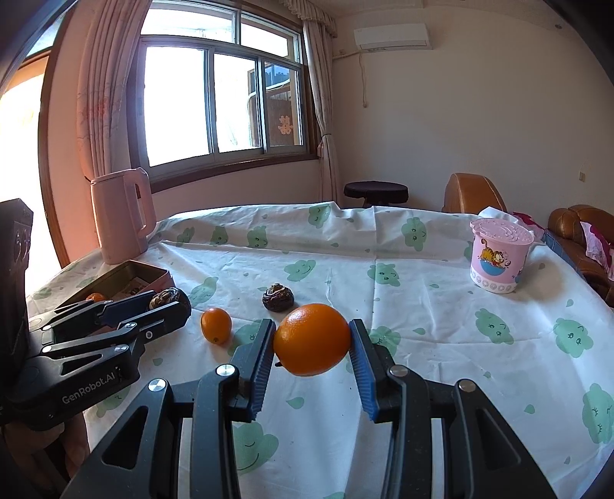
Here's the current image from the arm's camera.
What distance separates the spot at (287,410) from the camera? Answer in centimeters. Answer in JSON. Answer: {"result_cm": 15.4}
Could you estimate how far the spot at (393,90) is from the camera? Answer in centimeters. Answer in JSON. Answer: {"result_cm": 181.4}
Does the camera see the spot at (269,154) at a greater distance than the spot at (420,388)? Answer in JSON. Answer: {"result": true}
